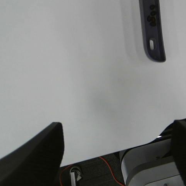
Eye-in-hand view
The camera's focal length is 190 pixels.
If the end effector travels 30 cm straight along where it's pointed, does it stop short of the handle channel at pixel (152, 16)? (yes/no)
No
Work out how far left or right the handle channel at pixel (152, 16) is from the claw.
6 cm to the right
